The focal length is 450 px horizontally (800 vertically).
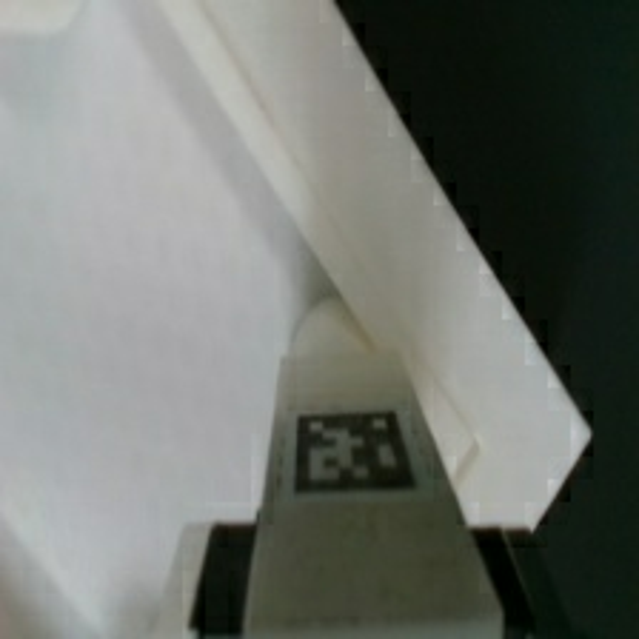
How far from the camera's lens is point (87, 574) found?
16.2 cm

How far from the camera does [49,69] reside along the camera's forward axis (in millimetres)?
133

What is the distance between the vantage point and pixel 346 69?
0.104m

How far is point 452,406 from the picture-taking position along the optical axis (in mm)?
116

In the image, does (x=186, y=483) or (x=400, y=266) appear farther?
(x=186, y=483)

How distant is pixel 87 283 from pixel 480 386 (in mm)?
120

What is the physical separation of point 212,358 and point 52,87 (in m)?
0.065

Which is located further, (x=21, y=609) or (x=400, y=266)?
(x=21, y=609)

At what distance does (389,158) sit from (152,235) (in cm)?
7.6

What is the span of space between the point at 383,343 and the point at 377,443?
40 mm

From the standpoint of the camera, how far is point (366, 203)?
0.109m

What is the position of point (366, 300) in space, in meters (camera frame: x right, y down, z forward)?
(0.011, -0.002, 0.113)

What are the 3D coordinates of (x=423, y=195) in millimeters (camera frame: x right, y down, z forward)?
(24, -16, 108)

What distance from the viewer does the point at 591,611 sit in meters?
0.154

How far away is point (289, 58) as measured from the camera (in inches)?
4.11

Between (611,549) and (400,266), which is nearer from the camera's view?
(400,266)

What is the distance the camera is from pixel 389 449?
75 millimetres

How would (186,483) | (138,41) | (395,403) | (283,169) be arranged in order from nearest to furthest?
(395,403) < (283,169) < (138,41) < (186,483)

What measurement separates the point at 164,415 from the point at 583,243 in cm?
13.4

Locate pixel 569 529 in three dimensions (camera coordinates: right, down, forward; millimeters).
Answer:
(81, 40, 150)

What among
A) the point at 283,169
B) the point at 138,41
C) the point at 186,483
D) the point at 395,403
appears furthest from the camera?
the point at 186,483

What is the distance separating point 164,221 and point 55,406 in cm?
5.4

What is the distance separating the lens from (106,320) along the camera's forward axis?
0.145 m
